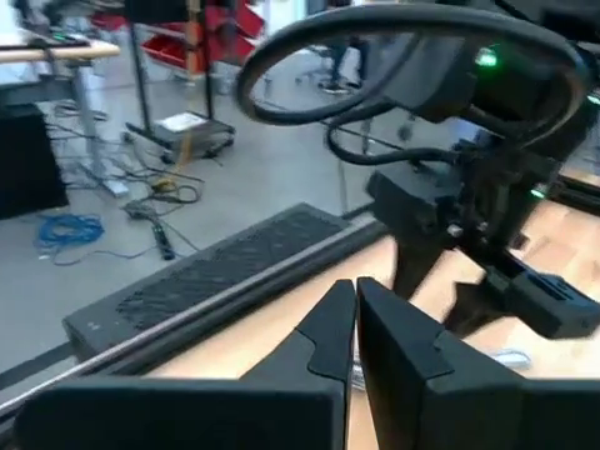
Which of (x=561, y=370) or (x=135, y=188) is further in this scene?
(x=135, y=188)

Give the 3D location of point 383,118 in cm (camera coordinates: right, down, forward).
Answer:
(77.7, -99.4, 374.7)

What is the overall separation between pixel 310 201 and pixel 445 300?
6.460 feet

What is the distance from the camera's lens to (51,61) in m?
1.829

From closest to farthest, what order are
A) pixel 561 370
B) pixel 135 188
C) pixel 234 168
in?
pixel 561 370, pixel 135 188, pixel 234 168

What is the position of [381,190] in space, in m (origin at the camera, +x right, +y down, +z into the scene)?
(0.051, -0.021, 0.252)

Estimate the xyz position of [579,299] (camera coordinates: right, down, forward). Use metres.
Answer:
(0.155, 0.041, 0.216)

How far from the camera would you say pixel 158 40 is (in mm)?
4141

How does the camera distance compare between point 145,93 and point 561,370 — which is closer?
point 561,370

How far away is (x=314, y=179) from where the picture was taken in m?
2.627

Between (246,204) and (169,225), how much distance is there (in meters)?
0.446

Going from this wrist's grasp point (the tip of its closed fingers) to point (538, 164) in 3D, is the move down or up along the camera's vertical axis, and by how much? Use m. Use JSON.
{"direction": "up", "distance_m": 0.056}

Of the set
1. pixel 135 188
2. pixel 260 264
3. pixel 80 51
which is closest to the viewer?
pixel 260 264

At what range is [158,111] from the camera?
3.350m

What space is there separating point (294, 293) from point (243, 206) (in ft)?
6.213

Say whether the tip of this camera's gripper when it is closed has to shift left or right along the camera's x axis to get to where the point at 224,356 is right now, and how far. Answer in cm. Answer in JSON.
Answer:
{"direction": "left", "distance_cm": 7.8}

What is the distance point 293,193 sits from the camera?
2.454m

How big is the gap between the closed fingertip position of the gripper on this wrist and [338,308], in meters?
0.026

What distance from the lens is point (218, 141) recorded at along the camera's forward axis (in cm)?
295.1

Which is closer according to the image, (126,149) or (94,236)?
(94,236)

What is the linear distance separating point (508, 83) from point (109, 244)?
6.449ft

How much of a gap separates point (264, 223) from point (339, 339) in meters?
0.907

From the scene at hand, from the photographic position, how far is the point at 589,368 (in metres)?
0.335

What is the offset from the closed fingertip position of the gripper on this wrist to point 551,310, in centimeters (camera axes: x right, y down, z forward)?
(11.6, 2.5, 9.4)

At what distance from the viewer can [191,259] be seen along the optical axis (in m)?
0.835

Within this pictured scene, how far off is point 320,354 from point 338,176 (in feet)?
8.685

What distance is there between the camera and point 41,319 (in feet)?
4.838
